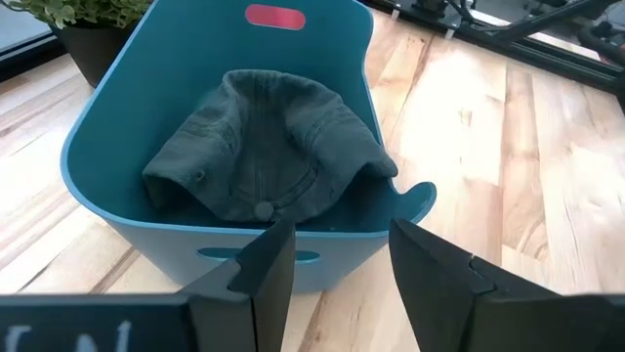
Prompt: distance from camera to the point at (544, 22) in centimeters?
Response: It's about 54.5 cm away.

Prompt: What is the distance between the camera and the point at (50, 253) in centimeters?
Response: Somewhere near 23.0 cm.

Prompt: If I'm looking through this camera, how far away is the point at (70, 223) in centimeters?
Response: Roughly 24.7 cm.

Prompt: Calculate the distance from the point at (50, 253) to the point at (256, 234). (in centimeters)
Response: Best guess: 19.8 cm.

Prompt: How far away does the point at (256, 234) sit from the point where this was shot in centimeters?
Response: That's 13.3 cm.

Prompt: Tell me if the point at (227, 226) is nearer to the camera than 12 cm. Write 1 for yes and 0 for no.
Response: 0

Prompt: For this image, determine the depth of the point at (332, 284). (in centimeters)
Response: Roughly 22.9 cm from the viewpoint.

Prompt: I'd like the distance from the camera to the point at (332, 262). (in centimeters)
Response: Looks like 17.8 cm.

